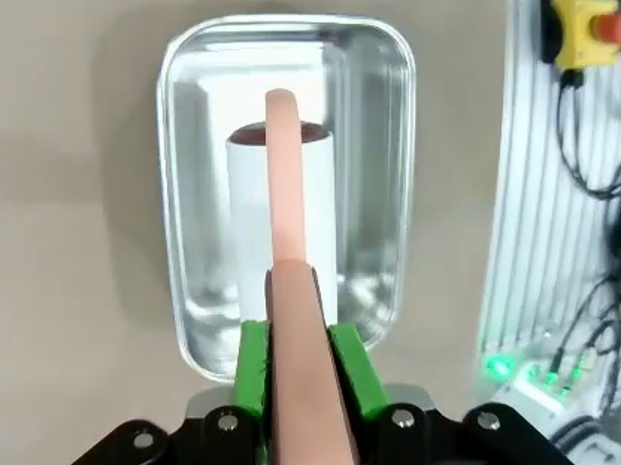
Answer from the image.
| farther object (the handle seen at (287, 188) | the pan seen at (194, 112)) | pan |
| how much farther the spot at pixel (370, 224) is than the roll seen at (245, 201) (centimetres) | 10.6 |
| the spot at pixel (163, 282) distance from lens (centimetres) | 31.2 |
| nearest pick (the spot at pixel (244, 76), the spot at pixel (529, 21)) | spot at pixel (244, 76) |
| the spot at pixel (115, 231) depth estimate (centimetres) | 29.1 |
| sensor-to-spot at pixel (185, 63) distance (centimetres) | 27.1 |
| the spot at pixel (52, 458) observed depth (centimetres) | 32.0 |
